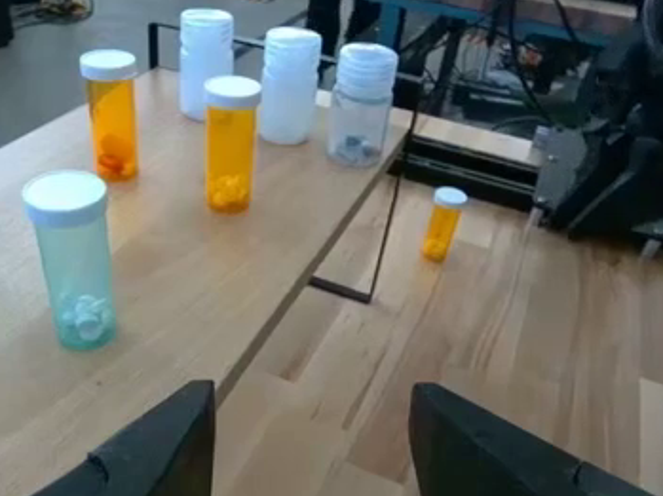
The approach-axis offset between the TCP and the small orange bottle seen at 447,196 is 42.5 cm.
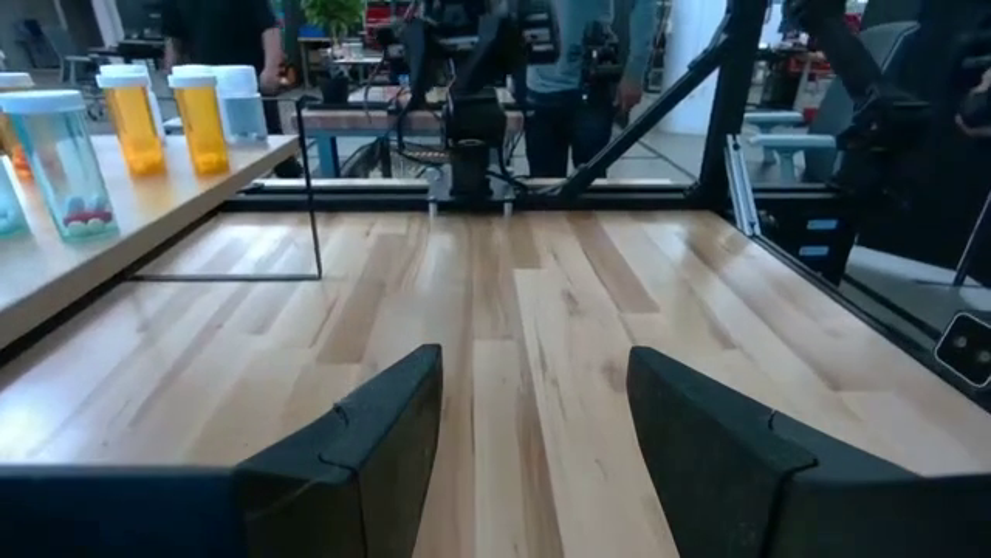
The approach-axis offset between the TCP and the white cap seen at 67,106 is 12.2 cm.
